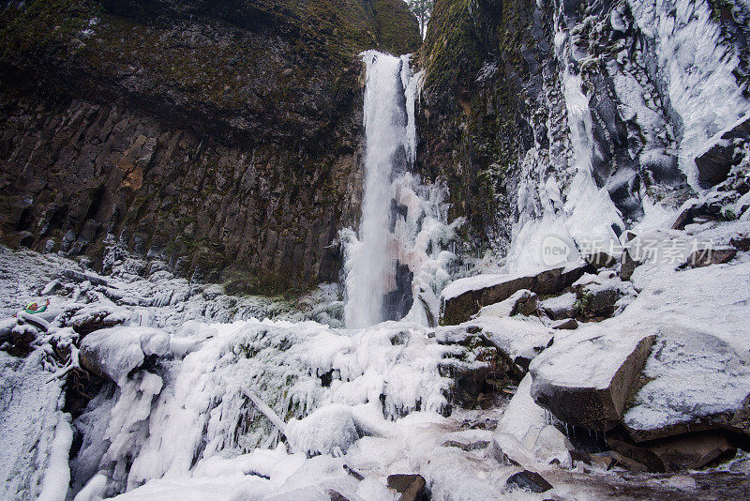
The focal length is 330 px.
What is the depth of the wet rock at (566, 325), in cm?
455.9
